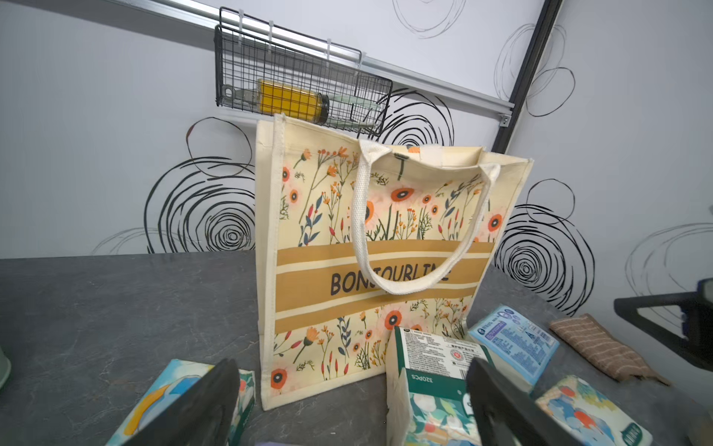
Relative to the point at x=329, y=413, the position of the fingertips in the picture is higher.
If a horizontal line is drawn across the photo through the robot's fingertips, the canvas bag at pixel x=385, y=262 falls above it.
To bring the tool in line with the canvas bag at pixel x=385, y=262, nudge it right.
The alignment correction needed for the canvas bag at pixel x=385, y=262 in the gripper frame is 45 mm to the right and 114 mm down.
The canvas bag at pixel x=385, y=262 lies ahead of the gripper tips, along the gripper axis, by 229 mm.
